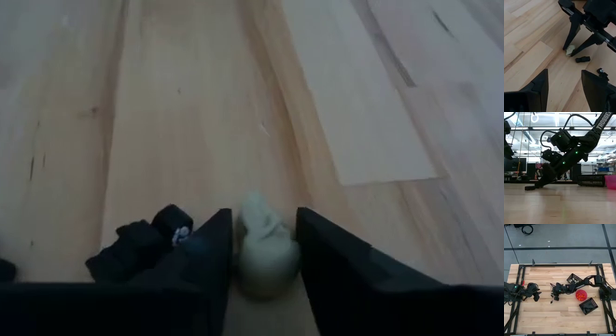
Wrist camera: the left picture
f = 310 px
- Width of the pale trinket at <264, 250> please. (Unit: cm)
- 2.0 cm wide.
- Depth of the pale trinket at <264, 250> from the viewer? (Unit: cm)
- The depth is 9.4 cm.
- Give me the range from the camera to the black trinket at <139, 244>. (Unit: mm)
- 93 mm from the camera.
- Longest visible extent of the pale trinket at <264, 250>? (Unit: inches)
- 1.2 in.
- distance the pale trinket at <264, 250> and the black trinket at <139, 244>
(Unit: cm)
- Estimated: 3.9 cm.
